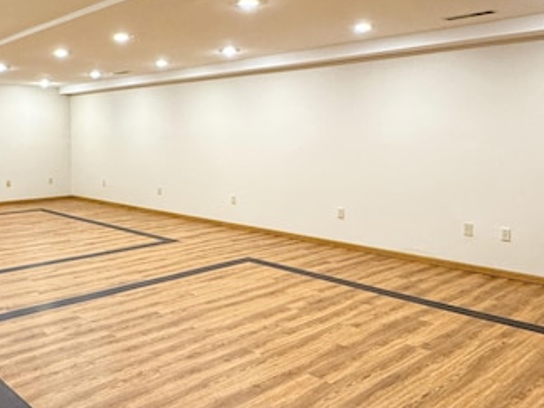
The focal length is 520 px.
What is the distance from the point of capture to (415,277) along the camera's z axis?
5473 millimetres

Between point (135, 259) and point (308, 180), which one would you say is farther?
point (308, 180)

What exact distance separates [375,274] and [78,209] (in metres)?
5.93

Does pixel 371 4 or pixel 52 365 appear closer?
pixel 52 365

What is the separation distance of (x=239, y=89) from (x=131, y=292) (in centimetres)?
402

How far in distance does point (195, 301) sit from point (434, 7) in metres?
3.09

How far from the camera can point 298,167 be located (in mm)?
7050

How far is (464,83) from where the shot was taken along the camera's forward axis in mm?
5649

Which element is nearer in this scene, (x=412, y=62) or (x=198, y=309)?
(x=198, y=309)

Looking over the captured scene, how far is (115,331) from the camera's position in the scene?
366cm

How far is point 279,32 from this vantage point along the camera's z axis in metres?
5.09

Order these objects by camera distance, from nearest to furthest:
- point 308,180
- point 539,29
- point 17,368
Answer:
point 17,368 → point 539,29 → point 308,180

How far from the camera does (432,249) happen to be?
6.03 m

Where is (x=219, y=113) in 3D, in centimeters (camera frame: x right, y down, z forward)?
(-84, -142, 791)

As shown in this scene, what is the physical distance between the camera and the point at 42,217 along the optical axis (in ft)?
27.0

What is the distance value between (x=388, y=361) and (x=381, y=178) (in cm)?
318

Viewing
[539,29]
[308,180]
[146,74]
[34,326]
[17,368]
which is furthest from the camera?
[146,74]

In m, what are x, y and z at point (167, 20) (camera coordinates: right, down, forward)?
(-0.91, -1.58, 4.26)

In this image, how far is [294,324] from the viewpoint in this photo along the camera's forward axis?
13.1 feet

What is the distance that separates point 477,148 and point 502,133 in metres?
0.28

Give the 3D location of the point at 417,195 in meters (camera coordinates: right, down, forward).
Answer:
(1.56, -0.12, 6.08)

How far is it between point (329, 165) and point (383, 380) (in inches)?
151

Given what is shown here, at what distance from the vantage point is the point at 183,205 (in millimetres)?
8588
